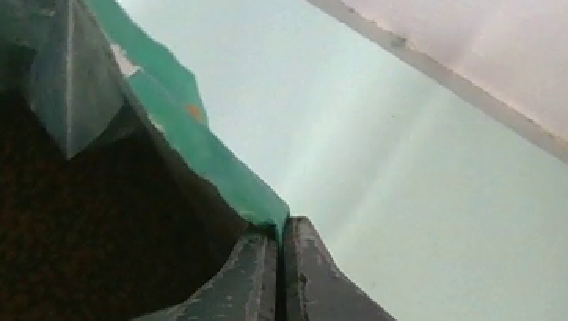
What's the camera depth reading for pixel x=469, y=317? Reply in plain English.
Roughly 0.502 m.
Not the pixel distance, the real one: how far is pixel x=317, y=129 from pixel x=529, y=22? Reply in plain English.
My estimate is 0.186 m.
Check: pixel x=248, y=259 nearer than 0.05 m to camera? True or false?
false
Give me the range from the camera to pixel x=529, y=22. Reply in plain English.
The depth is 0.523 m.
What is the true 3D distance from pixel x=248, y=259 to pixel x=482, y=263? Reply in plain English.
The distance is about 0.442 m.
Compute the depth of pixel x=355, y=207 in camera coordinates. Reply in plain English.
Close to 0.530 m.
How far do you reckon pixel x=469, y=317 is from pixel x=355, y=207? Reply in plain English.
Approximately 0.118 m.
